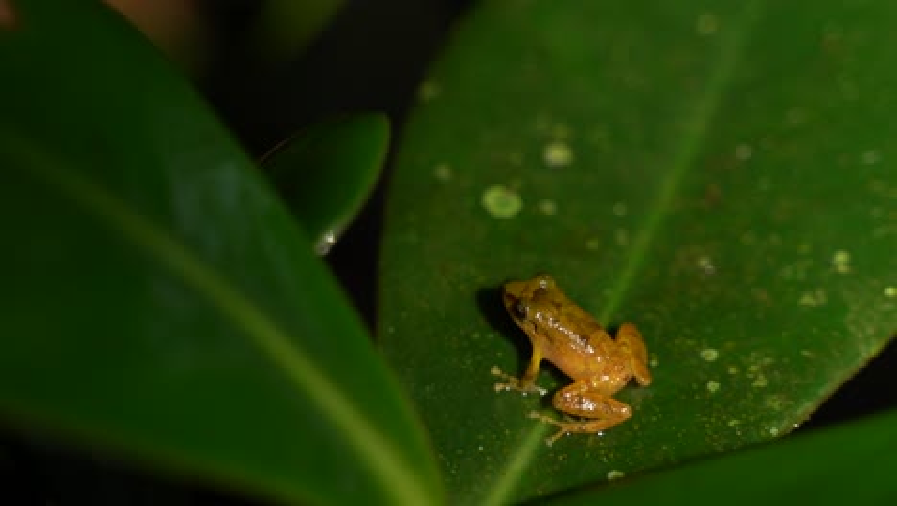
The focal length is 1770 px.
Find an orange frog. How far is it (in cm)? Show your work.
Position in the image: (574, 357)
Edge pixels: (514, 282), (623, 420)
Span in the image = √((623 − 514)² + (420 − 282)²) = 176 px
True span ≈ 2.0 cm
Depth = focal length × true span ÷ span in the image = 1770 × 2.0 ÷ 176 = 20.1 cm
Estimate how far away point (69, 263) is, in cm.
14.2
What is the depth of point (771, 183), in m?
0.21
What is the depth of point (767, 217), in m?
0.21
